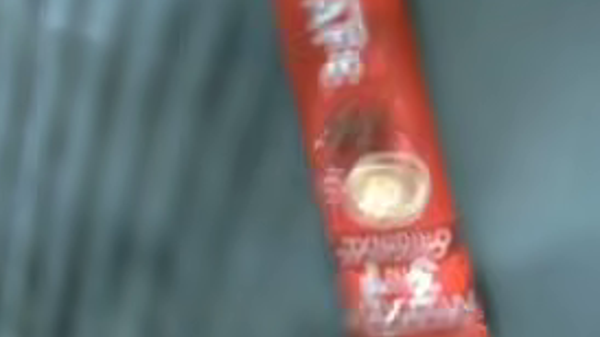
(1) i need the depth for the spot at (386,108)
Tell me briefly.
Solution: It's 15.5 centimeters away.
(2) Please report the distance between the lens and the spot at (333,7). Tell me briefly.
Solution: Estimated at 15.0 centimeters.
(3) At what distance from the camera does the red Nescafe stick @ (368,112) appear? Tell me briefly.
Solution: The red Nescafe stick @ (368,112) sits about 15.6 centimeters away.
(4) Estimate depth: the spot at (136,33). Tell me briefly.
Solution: I'd say 16.7 centimeters.
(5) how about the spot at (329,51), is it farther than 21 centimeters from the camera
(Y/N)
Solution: N.
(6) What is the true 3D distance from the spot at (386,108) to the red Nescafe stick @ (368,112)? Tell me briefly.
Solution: They're about 0.4 centimeters apart.
